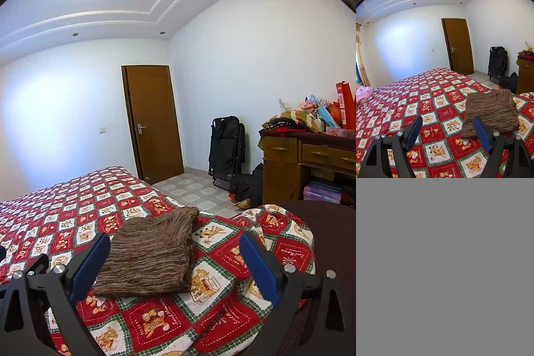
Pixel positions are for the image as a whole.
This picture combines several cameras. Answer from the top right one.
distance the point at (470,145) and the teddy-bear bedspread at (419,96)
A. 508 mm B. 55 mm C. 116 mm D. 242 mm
A
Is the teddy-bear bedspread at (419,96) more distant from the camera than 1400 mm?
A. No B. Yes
A
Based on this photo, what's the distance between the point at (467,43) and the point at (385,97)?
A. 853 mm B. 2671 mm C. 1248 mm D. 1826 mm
B
